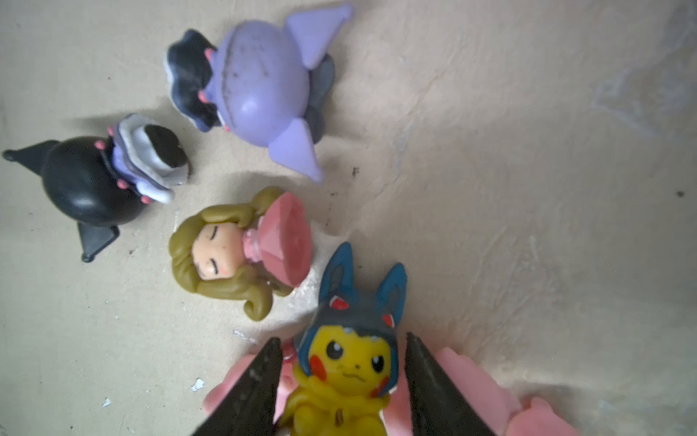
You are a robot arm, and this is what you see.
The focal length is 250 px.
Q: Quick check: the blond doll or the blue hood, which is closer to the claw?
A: blue hood
